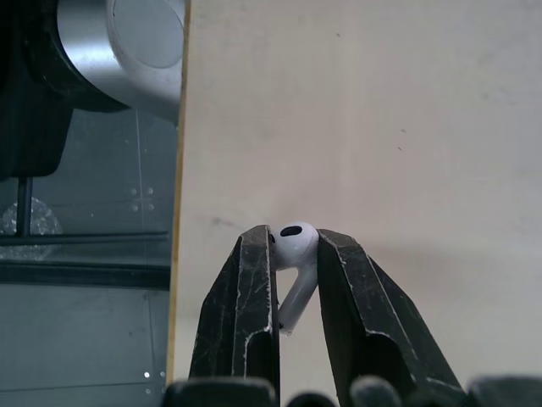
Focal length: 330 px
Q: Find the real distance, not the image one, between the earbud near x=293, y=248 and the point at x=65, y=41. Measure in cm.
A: 21.7 cm
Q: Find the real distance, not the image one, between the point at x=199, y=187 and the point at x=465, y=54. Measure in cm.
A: 9.3 cm
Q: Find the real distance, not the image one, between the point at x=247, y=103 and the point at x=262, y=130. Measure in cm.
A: 1.0 cm
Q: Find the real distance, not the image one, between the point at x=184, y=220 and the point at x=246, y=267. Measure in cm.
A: 3.7 cm
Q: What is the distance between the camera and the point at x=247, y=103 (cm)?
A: 10.4 cm
